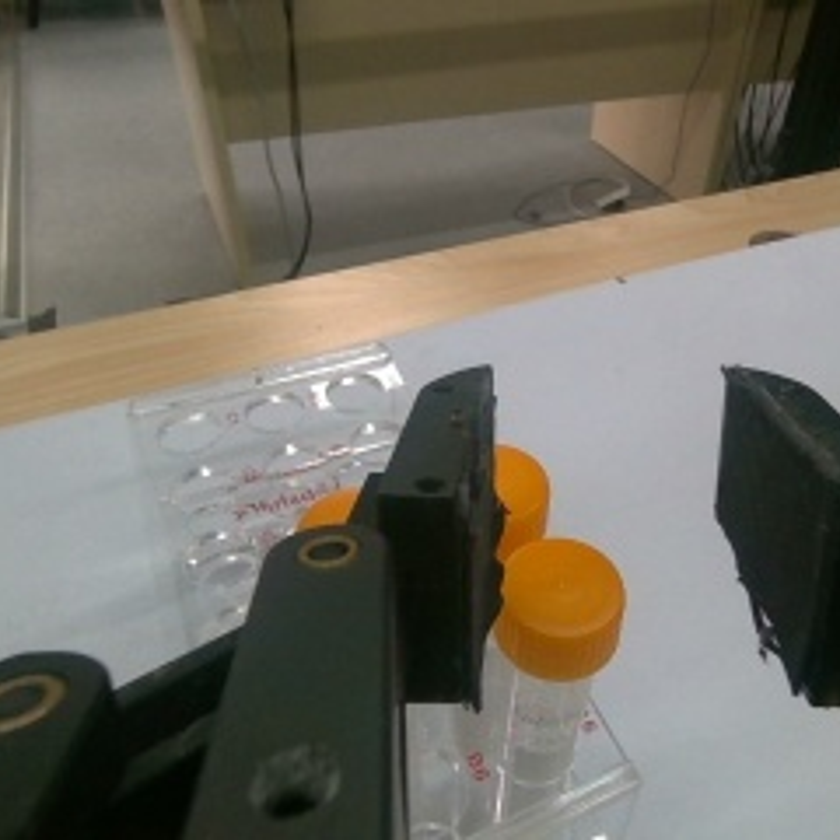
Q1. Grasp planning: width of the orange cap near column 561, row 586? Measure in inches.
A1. Looks like 0.7 inches.

